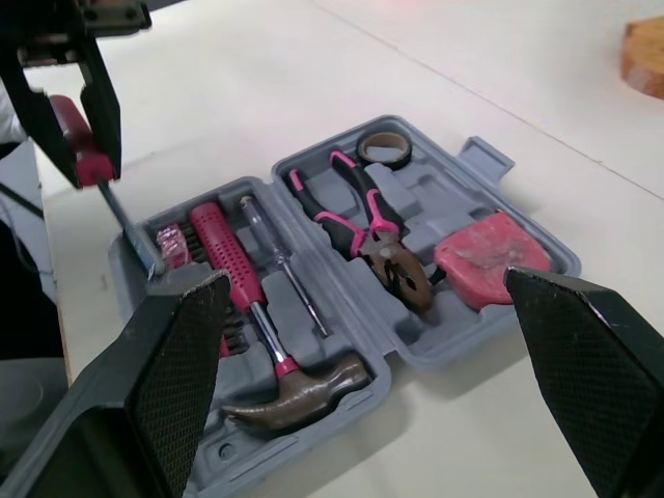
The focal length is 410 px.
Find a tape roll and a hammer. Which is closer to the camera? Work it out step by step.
Tape roll: at (386, 147), depth ≈ 33.1 cm
Hammer: at (307, 398), depth ≈ 19.9 cm
Compare the depths: 19.9 < 33.1
Closer to the camera: hammer
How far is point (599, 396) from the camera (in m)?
0.068
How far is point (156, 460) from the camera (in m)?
0.061
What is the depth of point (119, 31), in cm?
20.5
